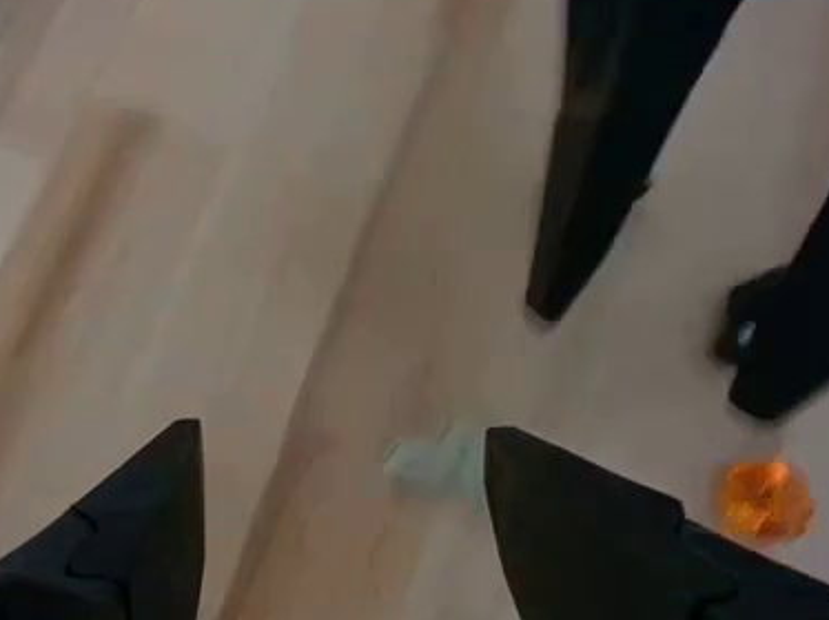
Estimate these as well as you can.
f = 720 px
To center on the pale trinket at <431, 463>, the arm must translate right.
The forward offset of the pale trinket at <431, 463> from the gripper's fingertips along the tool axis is 3.2 inches.
